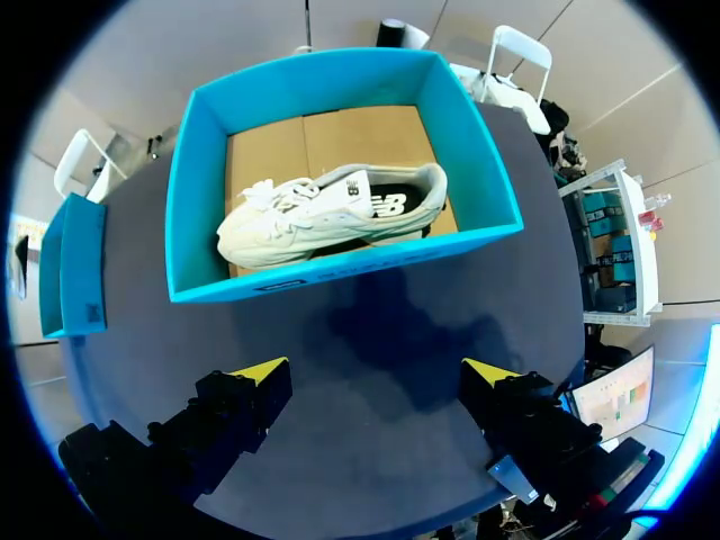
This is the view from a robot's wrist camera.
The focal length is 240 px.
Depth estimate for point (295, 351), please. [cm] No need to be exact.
31
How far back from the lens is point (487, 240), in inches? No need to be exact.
10
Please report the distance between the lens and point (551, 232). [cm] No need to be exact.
39
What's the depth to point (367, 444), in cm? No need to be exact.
31
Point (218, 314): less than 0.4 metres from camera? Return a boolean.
true
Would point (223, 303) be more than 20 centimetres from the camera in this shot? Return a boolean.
true
